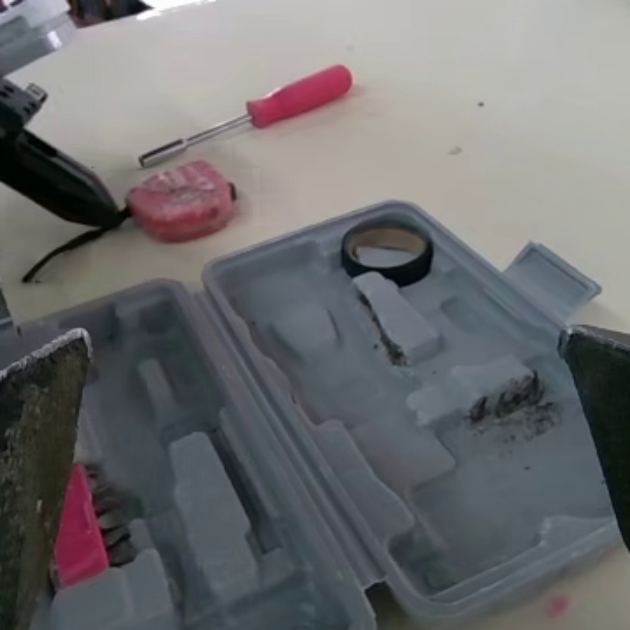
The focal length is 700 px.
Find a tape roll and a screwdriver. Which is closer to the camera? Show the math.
Tape roll: at (386, 234), depth ≈ 34.6 cm
Screwdriver: at (327, 85), depth ≈ 49.0 cm
Compare the depths: 34.6 < 49.0
Closer to the camera: tape roll
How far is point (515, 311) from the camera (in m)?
0.295
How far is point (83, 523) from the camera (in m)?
0.236
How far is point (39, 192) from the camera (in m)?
0.378
